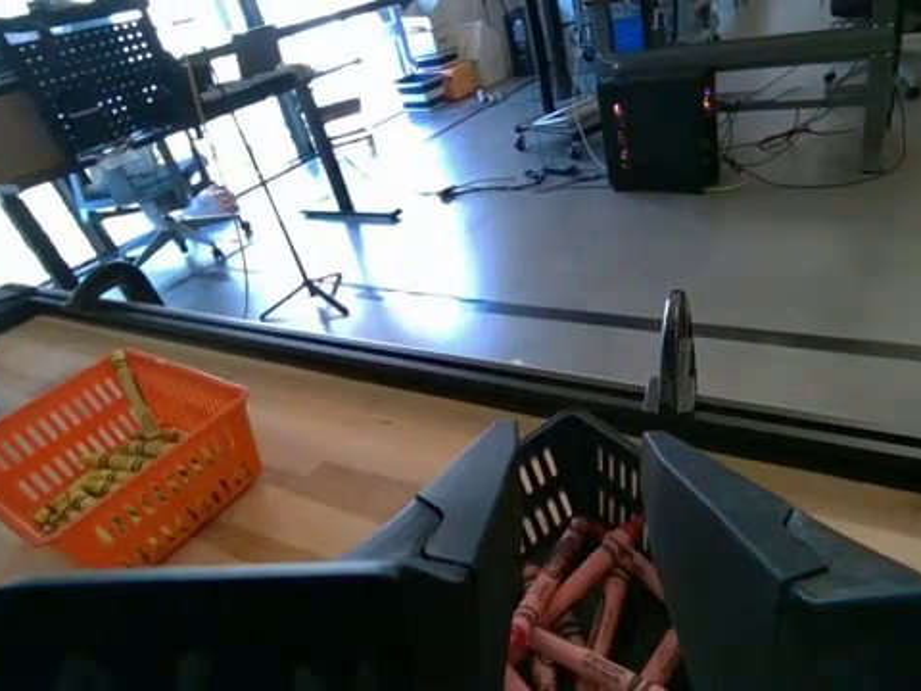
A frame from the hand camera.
Please estimate how far the orange basket at (16, 463) lies ahead of the gripper tips along its pointing axis. A rough figure will do. -> Roughly 0.22 m.
how far left right up down to get on the orange basket at (16, 463)
A rough figure will do. -> Left by 0.32 m and down by 0.14 m.
Work out how far the gripper fingertips are from the black basket at (578, 461). A rough figure will do. -> Roughly 0.17 m.
